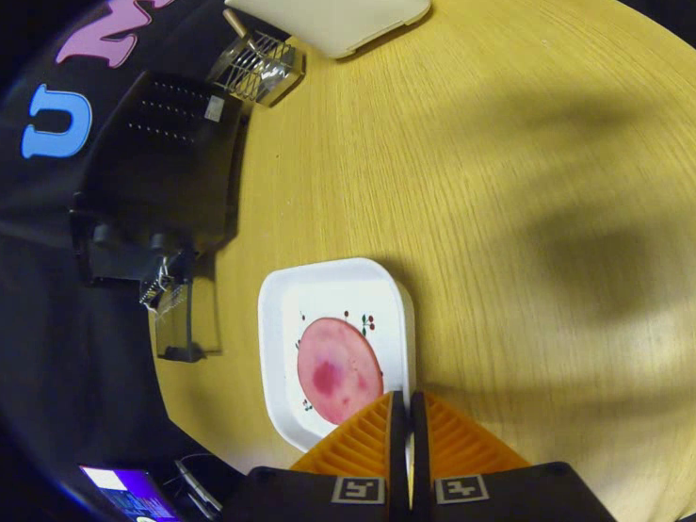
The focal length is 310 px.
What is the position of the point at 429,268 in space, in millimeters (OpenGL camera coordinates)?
(47, -5, -172)

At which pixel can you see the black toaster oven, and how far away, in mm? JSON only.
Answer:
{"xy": [164, 163], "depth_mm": 287}

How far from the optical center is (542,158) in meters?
0.13

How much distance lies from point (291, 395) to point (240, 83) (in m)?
0.42

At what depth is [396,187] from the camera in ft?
0.64

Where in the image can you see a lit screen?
[140, 498]

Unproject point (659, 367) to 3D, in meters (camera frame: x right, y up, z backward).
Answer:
(0.138, -0.057, -0.077)

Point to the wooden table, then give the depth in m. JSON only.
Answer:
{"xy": [554, 201], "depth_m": 0.126}

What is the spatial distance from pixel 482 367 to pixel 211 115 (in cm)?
44.8

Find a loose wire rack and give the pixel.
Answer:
[258,69]

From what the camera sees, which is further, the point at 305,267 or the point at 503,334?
the point at 305,267

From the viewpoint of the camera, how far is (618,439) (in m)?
0.08

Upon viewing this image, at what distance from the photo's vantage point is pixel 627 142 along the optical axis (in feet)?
0.32

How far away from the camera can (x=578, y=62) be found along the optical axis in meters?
0.11

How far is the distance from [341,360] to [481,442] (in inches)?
4.62

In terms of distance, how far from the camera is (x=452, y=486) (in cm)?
5.7

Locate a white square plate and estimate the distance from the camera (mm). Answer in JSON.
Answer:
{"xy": [282, 334], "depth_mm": 244}

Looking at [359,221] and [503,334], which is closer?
[503,334]

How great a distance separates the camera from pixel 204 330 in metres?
0.40

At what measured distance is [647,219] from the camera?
0.299 ft

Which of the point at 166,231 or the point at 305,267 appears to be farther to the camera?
the point at 166,231

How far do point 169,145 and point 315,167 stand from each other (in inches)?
7.90
